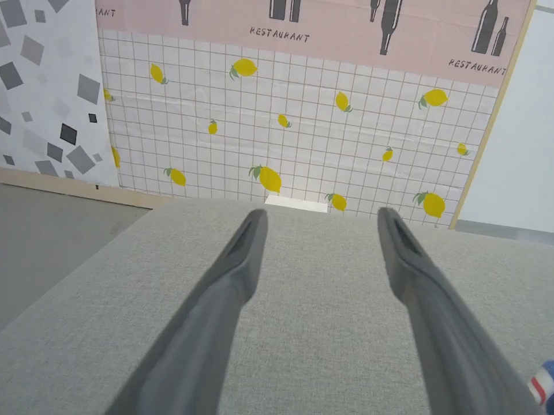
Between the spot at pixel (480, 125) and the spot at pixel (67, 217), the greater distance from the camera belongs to the spot at pixel (67, 217).
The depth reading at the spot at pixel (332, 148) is 92.7 cm.
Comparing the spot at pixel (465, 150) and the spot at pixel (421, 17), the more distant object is the spot at pixel (465, 150).
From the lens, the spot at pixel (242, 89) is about 89.5 cm away.
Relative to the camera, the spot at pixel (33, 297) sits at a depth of 80.4 cm.
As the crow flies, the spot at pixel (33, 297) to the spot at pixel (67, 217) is 41.2 cm.
